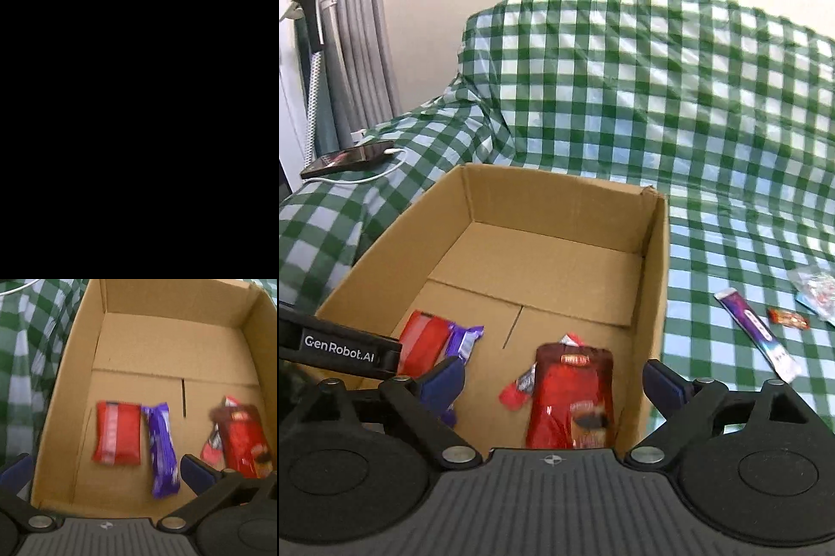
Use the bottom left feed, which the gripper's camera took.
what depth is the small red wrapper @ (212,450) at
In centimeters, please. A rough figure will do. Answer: About 26 cm.
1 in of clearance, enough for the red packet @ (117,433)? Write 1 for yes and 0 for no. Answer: 0
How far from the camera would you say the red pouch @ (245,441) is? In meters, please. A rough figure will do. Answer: That's 0.25 m.
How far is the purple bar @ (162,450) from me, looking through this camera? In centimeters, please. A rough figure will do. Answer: Its depth is about 24 cm.
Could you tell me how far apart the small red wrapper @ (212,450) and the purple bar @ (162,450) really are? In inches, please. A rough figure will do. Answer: ~3 in
